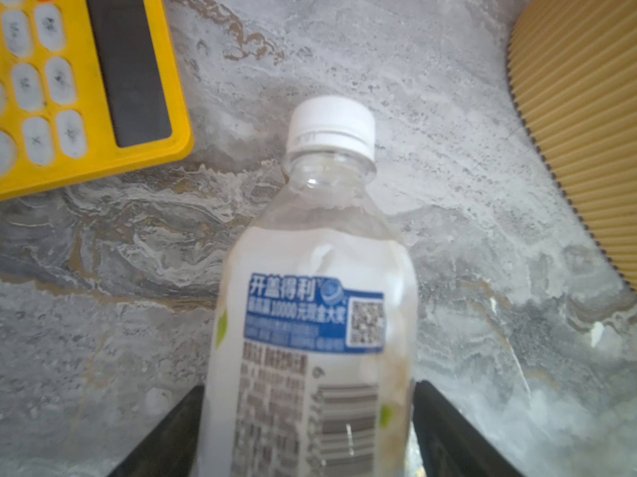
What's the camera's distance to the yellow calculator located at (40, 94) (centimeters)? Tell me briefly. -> The yellow calculator located at (40, 94) appears at a camera distance of 9.6 cm.
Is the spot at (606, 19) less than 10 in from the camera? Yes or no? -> Yes.
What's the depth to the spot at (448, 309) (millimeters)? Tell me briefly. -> The spot at (448, 309) is at a depth of 133 mm.
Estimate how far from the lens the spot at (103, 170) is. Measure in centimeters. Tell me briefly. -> The spot at (103, 170) has a depth from the camera of 9.9 cm.
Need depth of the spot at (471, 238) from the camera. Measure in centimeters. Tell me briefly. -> The spot at (471, 238) appears at a camera distance of 14.0 cm.
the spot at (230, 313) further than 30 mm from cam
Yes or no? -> Yes.
